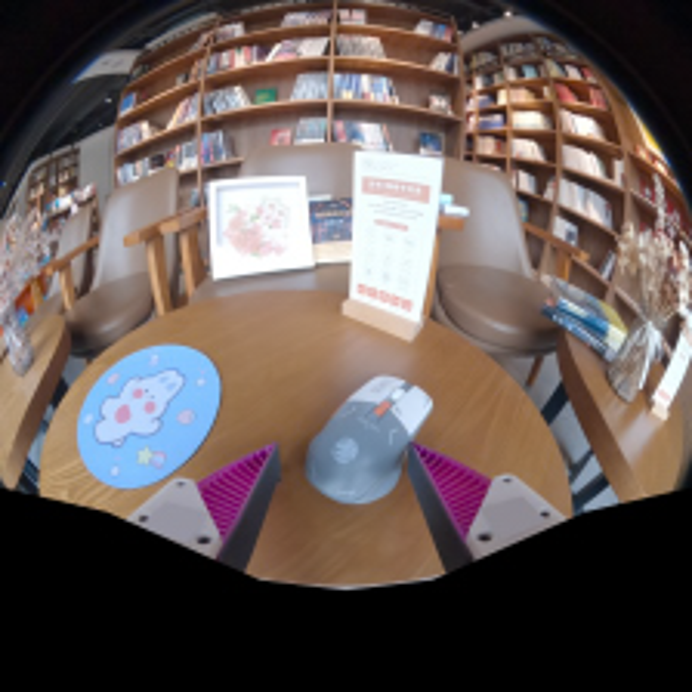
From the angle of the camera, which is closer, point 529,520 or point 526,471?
point 529,520

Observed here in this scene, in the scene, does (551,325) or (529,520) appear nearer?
(529,520)

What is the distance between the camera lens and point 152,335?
317 millimetres

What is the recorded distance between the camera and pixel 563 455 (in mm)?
701

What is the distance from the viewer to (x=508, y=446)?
0.674ft

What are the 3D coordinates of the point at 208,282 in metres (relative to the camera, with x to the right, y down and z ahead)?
(-0.380, -0.171, 0.667)

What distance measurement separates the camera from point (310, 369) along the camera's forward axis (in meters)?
0.282

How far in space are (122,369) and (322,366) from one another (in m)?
0.266

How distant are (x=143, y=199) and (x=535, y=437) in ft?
4.226

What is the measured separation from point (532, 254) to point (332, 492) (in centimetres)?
299.4

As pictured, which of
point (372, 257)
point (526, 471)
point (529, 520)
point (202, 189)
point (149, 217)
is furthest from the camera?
point (202, 189)

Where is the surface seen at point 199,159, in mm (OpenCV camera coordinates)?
(-967, -1222, 1251)

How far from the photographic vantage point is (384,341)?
324 millimetres

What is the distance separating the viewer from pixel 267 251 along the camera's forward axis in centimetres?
69.4

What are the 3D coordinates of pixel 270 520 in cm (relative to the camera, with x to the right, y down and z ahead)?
(-5.3, 12.4, 15.6)

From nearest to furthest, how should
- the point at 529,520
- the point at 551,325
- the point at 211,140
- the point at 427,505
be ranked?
the point at 529,520, the point at 427,505, the point at 551,325, the point at 211,140

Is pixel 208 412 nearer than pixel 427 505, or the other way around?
pixel 427 505

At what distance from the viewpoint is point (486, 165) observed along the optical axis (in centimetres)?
253.4

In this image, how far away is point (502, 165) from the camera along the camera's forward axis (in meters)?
2.296

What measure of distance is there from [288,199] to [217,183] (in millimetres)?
215

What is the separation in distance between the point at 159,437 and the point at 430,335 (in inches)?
13.07

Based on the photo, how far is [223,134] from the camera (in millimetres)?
1229

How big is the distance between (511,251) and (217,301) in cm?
102.1
